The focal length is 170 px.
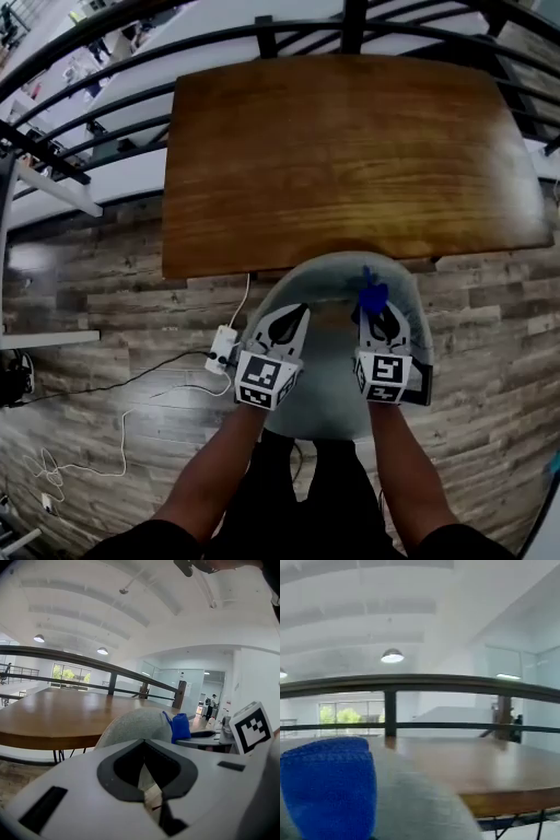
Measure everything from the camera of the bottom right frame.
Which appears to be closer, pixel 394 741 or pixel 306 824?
pixel 306 824

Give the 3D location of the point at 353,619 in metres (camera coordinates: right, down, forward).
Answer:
(-1.549, -2.189, 4.420)

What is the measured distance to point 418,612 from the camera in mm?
4744

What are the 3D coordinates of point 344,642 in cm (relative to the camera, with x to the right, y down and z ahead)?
(-215.5, -190.0, 524.0)

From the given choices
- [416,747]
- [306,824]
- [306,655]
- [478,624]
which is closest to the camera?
[306,824]

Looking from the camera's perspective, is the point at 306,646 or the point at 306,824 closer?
the point at 306,824

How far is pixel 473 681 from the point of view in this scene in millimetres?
922

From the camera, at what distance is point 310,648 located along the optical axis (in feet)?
16.347

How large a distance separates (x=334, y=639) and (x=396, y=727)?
5.215 metres

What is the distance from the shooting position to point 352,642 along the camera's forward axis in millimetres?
5335

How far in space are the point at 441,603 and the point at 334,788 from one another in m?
4.811

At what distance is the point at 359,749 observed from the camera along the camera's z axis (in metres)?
0.079

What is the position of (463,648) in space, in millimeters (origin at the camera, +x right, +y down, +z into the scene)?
(902, -1041, 3884)

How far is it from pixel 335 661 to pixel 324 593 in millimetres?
2912

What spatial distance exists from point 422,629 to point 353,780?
5.807 meters

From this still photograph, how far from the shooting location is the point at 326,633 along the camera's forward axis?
15.125 feet

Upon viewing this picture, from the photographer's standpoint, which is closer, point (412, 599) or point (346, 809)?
point (346, 809)

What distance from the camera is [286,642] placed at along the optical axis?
4.323m

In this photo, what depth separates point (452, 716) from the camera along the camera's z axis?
2.487m

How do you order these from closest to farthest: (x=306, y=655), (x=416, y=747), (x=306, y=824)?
1. (x=306, y=824)
2. (x=416, y=747)
3. (x=306, y=655)

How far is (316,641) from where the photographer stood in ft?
15.667

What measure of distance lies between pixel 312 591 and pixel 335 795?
4.549 m

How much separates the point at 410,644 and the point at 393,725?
217.41 inches
